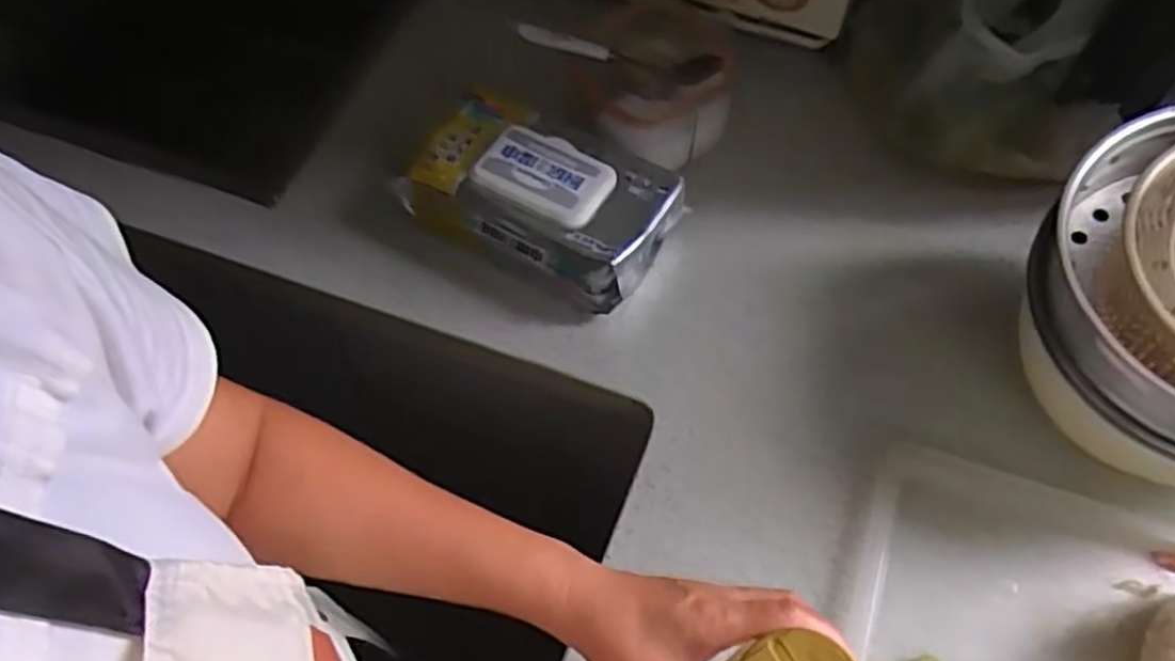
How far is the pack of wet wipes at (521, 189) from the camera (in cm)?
71.7
